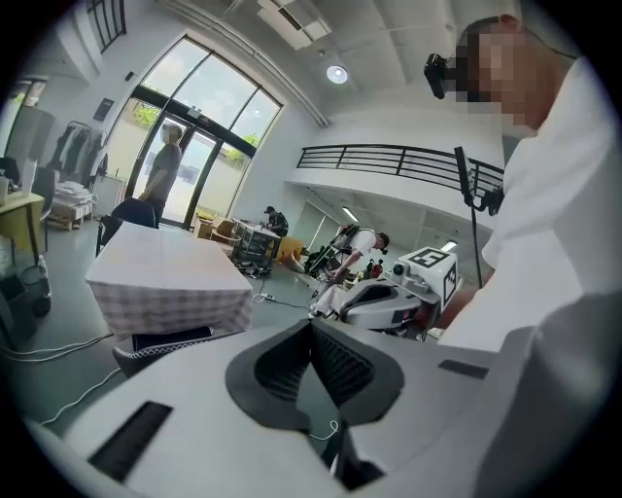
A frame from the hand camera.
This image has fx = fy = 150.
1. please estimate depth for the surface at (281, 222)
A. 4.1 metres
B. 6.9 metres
A
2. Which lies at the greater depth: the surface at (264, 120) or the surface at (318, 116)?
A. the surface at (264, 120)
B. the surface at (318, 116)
B
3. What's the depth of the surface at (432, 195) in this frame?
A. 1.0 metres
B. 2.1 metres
B
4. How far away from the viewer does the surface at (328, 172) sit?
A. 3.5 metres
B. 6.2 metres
A
